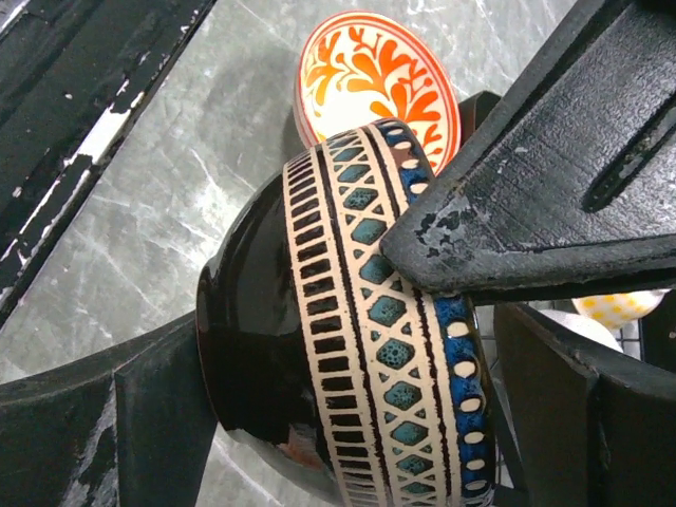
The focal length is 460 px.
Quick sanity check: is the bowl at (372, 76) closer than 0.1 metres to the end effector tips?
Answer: Nope.
